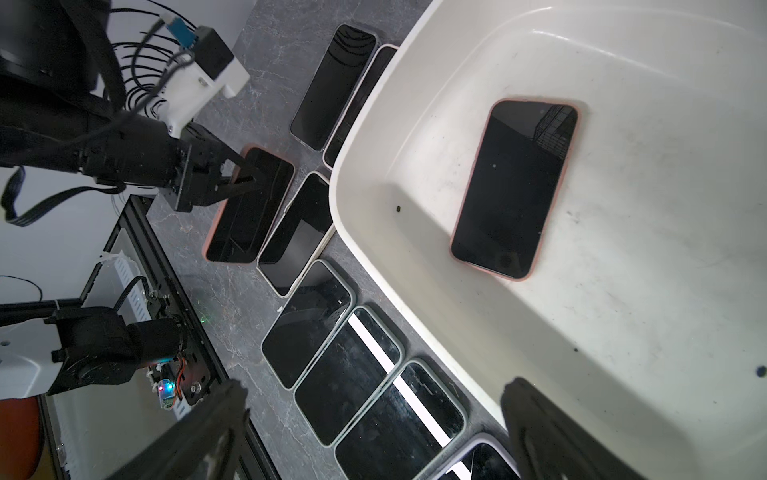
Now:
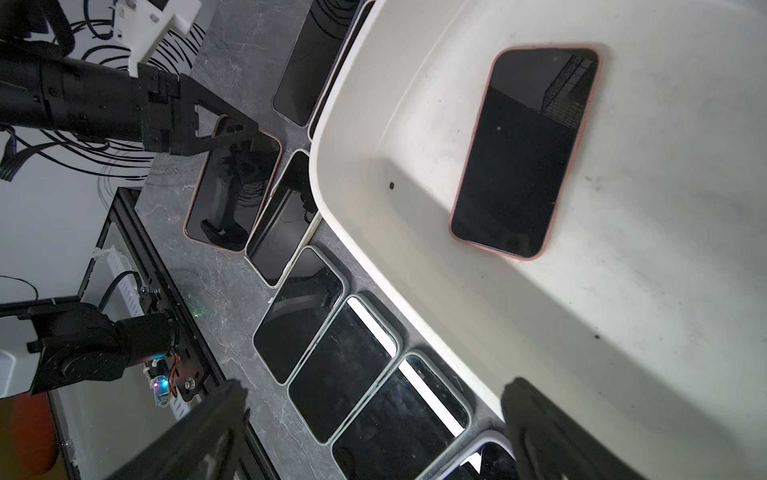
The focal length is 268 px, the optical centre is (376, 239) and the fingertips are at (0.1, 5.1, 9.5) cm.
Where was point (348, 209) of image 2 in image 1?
[360, 228]
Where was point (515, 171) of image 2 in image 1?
[508, 202]
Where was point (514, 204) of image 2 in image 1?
[506, 230]
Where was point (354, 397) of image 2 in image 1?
[358, 401]
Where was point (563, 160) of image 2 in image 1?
[548, 196]
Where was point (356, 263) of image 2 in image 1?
[364, 277]
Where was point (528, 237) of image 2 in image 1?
[518, 260]
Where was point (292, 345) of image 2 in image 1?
[299, 352]
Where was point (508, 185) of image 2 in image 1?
[502, 215]
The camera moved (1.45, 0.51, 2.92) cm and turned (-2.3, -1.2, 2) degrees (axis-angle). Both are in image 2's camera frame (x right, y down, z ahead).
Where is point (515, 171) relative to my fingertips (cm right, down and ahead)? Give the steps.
Match in image 1: (508, 202)
Lens distortion: small, but non-square pixels can throw off triangulation
Depth by eye ≈ 21.2 cm
Right of the camera ≈ 11.1 cm
Down from the camera ≈ -5.0 cm
From the fingertips = (right, down, depth) - fingertips = (11.1, -5.0, 21.2) - (0.1, 5.1, 9.5) = (11.0, -10.1, 11.7) cm
Would the fingertips close on that exact spot? no
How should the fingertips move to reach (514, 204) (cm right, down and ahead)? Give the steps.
Match in image 1: (506, 230)
Lens distortion: small, but non-square pixels can throw off triangulation
Depth by eye ≈ 21.2 cm
Right of the camera ≈ 11.0 cm
Down from the camera ≈ -2.6 cm
From the fingertips = (right, down, depth) - fingertips = (11.0, -2.6, 21.2) - (0.1, 5.1, 9.5) = (10.9, -7.7, 11.7) cm
Would the fingertips close on that exact spot? no
